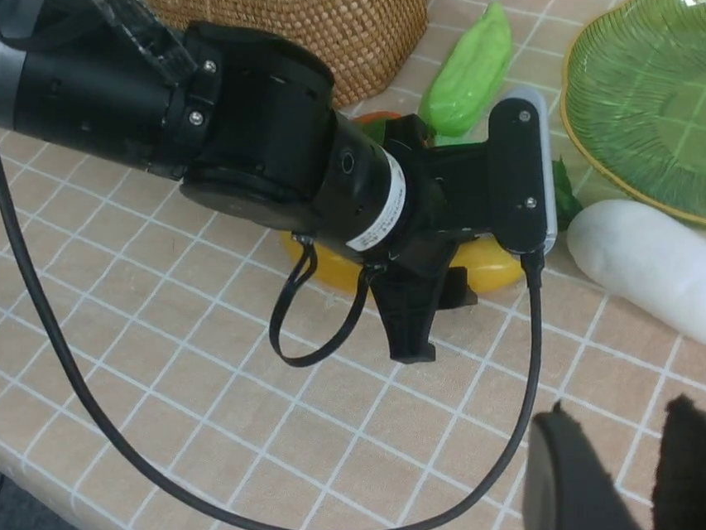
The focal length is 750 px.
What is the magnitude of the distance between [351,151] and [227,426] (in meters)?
0.234

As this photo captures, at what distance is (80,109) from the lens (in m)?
0.272

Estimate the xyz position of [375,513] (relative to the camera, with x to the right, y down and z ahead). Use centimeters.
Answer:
(1.3, 14.6, 43.8)

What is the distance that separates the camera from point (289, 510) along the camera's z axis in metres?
0.446

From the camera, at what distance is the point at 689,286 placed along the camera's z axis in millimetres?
440

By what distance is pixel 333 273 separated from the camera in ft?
1.627

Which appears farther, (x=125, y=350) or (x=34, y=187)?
(x=34, y=187)

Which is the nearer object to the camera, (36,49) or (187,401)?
(36,49)

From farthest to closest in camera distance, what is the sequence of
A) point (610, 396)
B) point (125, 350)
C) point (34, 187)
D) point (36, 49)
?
point (34, 187)
point (125, 350)
point (610, 396)
point (36, 49)

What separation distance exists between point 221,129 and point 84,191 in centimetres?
38.7

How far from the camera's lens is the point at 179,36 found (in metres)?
0.286

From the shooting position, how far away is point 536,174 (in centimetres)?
36.1

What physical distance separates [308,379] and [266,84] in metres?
0.251

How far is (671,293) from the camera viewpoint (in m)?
0.444

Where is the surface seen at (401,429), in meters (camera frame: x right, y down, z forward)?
(0.030, 0.102, 0.465)

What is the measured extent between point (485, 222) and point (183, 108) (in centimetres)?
16.3

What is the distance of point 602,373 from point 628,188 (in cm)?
12.5

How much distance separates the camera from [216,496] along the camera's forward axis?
45.8cm

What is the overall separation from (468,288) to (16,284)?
356mm

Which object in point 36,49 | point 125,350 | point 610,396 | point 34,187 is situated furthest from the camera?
point 34,187

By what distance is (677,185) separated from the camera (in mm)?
534

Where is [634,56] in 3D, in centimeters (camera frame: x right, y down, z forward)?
(21.7, -16.0, 59.5)
